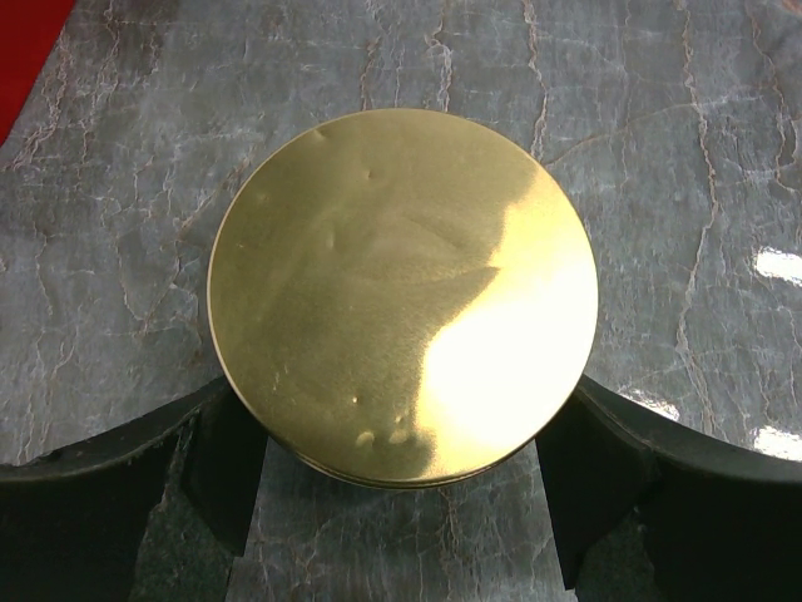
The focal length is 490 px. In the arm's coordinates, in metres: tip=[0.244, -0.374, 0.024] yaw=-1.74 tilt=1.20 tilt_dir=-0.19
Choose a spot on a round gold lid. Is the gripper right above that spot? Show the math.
Round gold lid: pixel (402, 272)
Going straight down, the gripper lands at: (403, 364)
Gap right in the image ≈ -0.001 m
Gap up in the image ≈ 0.008 m
Image right, in the arm's axes = (cos(yaw), sin(yaw)) = (cos(-1.74), sin(-1.74)) = (-0.168, -0.986)
Image up, in the arm's axes = (-sin(yaw), cos(yaw)) = (0.986, -0.168)
Move = gap right × image right + gap up × image up = -0.001 × (-0.168, -0.986) + 0.008 × (0.986, -0.168) = (0.008, 0.000) m
New position = tip + move = (0.244, -0.374) + (0.008, 0.000) = (0.252, -0.374) m
Distance to move = √(0.008² + 0.000²) = 0.008 m
Lined up (within 0.02 m)? 0.008 < 0.02, so yes
